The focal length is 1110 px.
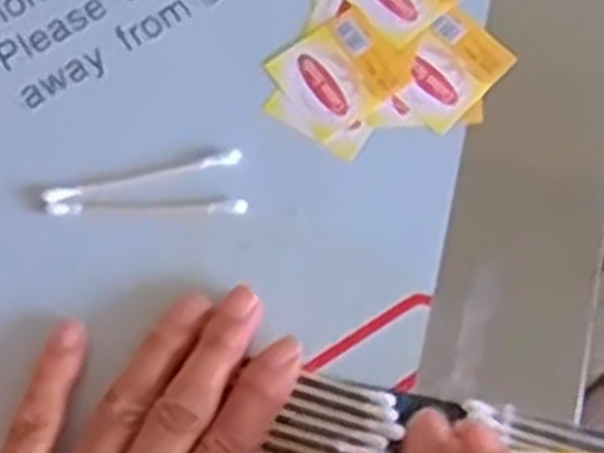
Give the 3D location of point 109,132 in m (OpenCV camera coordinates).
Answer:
(-0.072, -0.035, 0.417)

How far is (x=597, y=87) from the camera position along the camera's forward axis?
1.346 ft

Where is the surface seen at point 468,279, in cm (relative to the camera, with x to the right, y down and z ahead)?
(6.0, 1.9, 39.7)

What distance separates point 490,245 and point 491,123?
0.048 m

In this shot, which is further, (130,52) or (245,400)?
(130,52)

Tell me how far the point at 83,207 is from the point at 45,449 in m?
0.089

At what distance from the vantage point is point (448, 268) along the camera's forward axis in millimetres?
399

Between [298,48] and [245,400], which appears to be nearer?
[245,400]

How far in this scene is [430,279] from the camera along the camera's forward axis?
0.398 m

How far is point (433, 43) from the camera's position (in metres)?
0.422

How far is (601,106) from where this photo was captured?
0.408 m

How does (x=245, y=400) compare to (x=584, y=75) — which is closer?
(x=245, y=400)

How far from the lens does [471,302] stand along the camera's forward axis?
0.394 metres

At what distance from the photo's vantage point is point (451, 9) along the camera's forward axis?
0.424 meters

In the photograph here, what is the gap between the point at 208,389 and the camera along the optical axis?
374mm

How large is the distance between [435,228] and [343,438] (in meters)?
0.083

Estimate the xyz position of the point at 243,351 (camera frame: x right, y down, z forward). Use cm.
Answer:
(-2.0, 4.3, 38.2)

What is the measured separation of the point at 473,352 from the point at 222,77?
13.9 centimetres

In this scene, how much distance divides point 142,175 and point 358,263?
0.086m

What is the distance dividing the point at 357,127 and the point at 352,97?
1.2 cm

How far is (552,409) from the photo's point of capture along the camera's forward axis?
381mm
